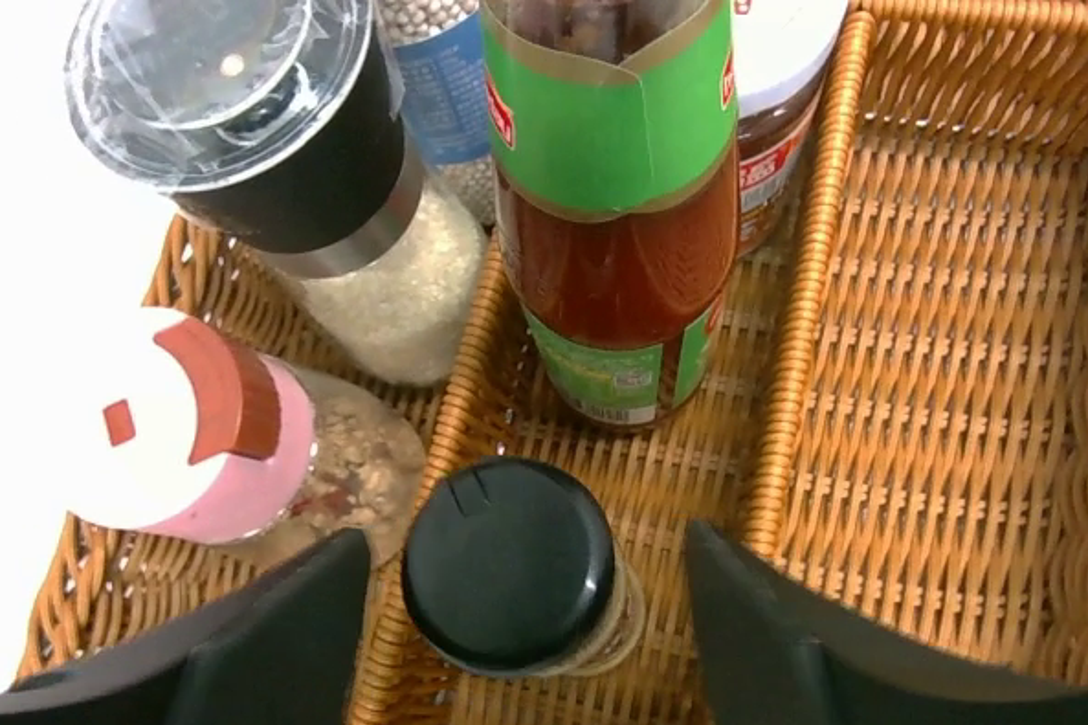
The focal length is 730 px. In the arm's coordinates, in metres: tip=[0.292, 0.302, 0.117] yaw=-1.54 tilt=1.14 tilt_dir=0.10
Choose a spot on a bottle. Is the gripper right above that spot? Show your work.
Bottle: pixel (250, 109)
Where the gripper would land: (525, 540)
Error right in the image ≈ -0.040 m
Error up in the image ≈ 0.072 m
Image right, in the arm's axes = (cos(yaw), sin(yaw)) = (cos(-1.54), sin(-1.54)) = (0.031, -1.000)
Image up, in the arm's axes = (-sin(yaw), cos(yaw)) = (1.000, 0.031)
Move = error right × image right + error up × image up = -0.040 × (0.031, -1.000) + 0.072 × (1.000, 0.031) = (0.071, 0.042) m
Target = tip + move = (0.292, 0.302) + (0.071, 0.042) = (0.363, 0.344) m
Length of the move = √(0.071² + 0.042²) = 0.082 m
Lined up (within 0.02 m)? 0.082 ≥ 0.02, so no
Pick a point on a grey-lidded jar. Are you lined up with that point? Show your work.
Grey-lidded jar: pixel (520, 582)
Where the gripper would land: (525, 540)
Error right in the image ≈ 0.003 m
Error up in the image ≈ -0.010 m
Image right, in the arm's axes = (cos(yaw), sin(yaw)) = (cos(-1.54), sin(-1.54)) = (0.031, -1.000)
Image up, in the arm's axes = (-sin(yaw), cos(yaw)) = (1.000, 0.031)
Move = error right × image right + error up × image up = 0.003 × (0.031, -1.000) + (-0.010) × (1.000, 0.031) = (-0.010, -0.003) m
Target = tip + move = (0.292, 0.302) + (-0.010, -0.003) = (0.282, 0.299) m
Length of the move = √((-0.010)² + (-0.003)²) = 0.010 m
Lined up (within 0.02 m)? 0.010 < 0.02, so yes
